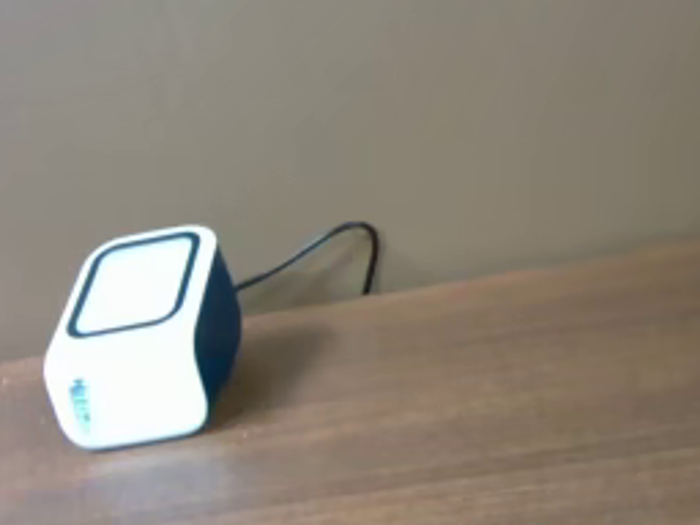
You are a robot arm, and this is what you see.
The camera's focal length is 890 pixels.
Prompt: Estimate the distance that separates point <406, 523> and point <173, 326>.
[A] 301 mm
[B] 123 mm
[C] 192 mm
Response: C

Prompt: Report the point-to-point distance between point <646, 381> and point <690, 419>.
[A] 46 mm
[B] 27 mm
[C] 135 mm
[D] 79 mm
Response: A

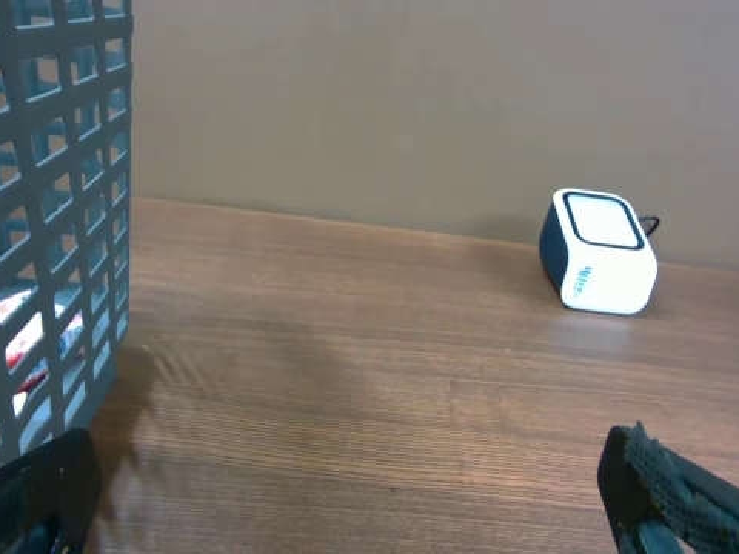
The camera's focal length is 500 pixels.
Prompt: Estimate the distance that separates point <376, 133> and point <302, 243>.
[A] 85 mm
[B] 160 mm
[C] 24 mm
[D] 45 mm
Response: B

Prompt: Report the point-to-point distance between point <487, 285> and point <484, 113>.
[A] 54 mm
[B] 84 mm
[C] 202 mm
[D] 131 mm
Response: C

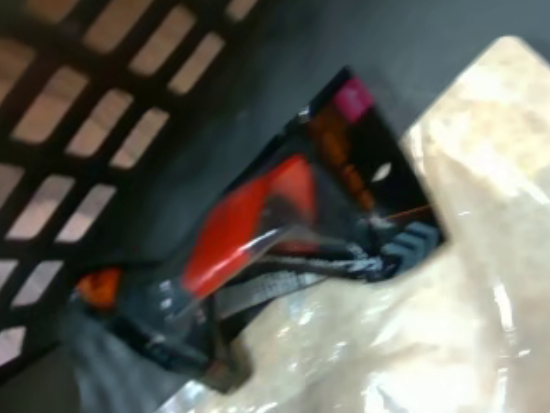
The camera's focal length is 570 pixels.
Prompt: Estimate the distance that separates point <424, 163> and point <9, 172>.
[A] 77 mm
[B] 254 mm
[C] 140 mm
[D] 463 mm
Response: C

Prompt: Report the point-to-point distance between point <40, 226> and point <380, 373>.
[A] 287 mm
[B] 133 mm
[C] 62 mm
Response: B

